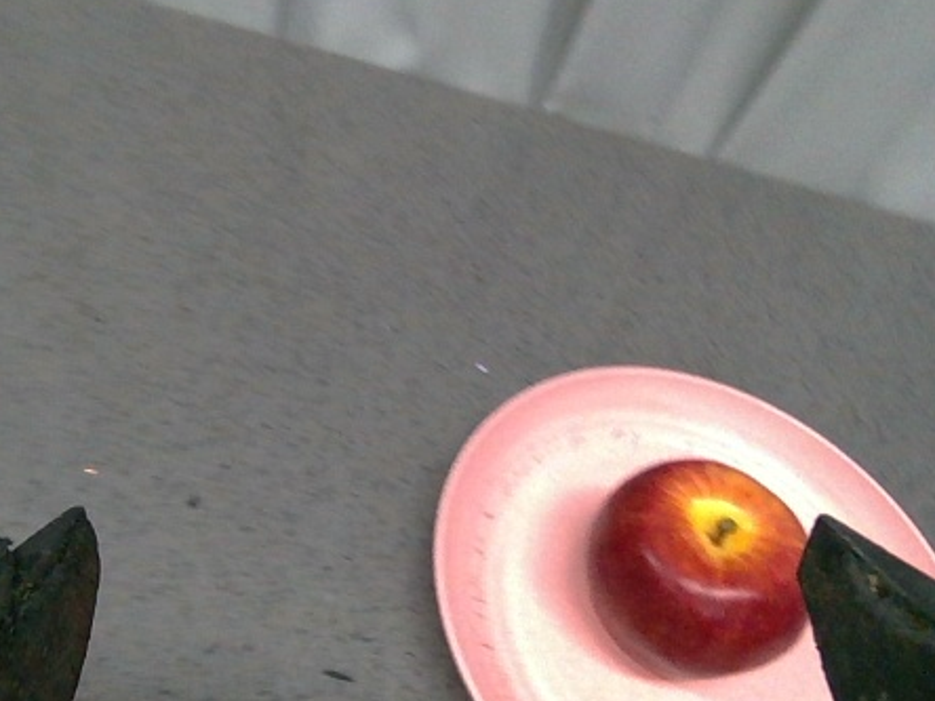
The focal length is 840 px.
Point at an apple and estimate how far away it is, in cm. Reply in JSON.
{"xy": [700, 565], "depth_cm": 28.8}
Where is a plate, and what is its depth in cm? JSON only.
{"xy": [533, 670], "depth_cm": 32.7}
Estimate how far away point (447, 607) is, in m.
0.310
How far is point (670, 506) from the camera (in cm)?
30.1
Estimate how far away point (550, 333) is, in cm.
46.1
